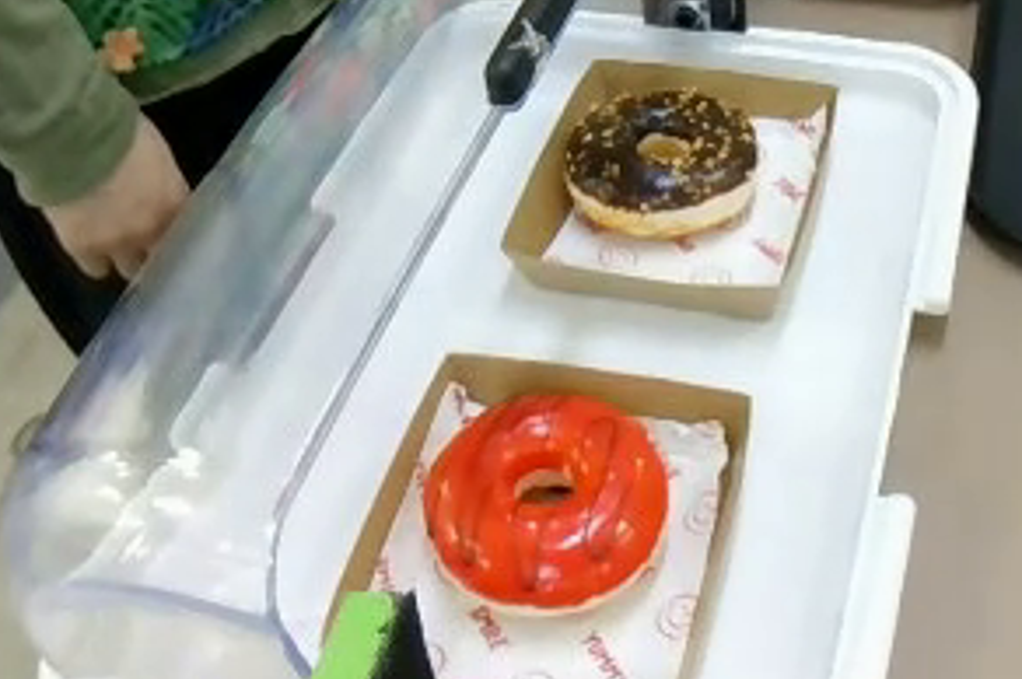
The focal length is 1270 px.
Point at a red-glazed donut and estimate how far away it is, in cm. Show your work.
Pixel: (547, 495)
Endpoints: (425, 504), (666, 504)
Apparent span = 666 - 425 = 241 px
Actual span ~ 9.1 cm
Depth = focal length * actual span / apparent span = 1270 * 9.1 / 241 = 48.0 cm
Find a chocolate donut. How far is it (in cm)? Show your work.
Pixel: (663, 162)
Endpoints: (564, 177), (759, 153)
Apparent span = sqrt((759 - 564)**2 + (177 - 153)**2) = 196 px
Actual span ~ 9.3 cm
Depth = focal length * actual span / apparent span = 1270 * 9.3 / 196 = 60.3 cm
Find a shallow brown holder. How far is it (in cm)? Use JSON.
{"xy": [764, 96], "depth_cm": 64.5}
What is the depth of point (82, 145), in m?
0.614
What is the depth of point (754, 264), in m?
0.579
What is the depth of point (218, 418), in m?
0.322
